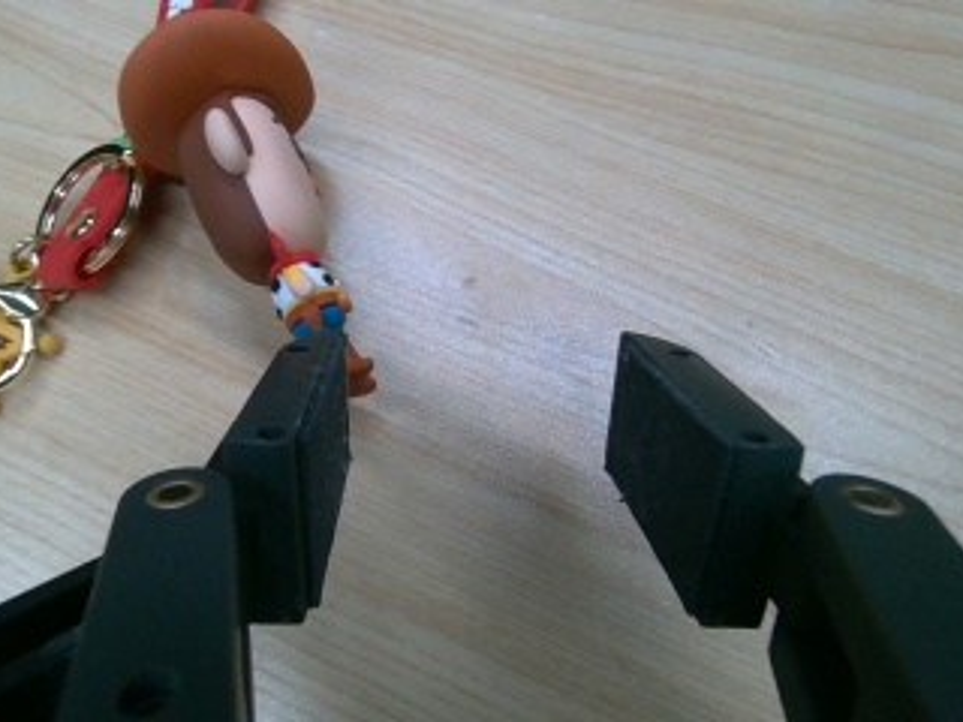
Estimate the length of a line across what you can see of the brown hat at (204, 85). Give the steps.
True span: about 3.5 cm
Edges: (123, 117), (295, 51)
Span in the image = sqrt((295 - 123)^2 + (117 - 51)^2) = 184 px
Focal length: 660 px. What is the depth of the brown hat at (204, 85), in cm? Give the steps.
Depth = focal length * true span / span in the image = 660 * 3.5 / 184 = 12.6 cm
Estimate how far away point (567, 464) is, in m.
0.123
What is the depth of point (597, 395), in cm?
12.8
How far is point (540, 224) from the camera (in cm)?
14.2
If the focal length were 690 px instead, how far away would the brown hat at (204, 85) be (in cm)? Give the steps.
Depth = focal length * true span / span in the image = 690 * 3.5 / 184 = 13.1 cm
